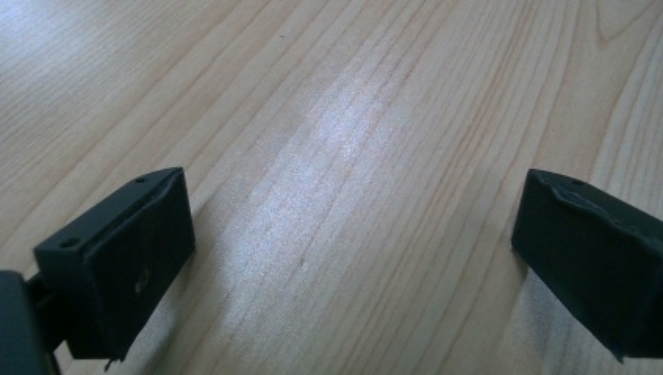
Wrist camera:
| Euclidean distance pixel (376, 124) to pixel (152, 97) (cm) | 7.7 |
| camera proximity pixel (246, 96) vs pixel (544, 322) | pixel (544, 322) |
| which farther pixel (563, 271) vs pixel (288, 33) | pixel (288, 33) |
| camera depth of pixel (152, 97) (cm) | 11.6 |
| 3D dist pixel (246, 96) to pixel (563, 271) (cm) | 10.3 |
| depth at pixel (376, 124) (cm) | 11.3 |
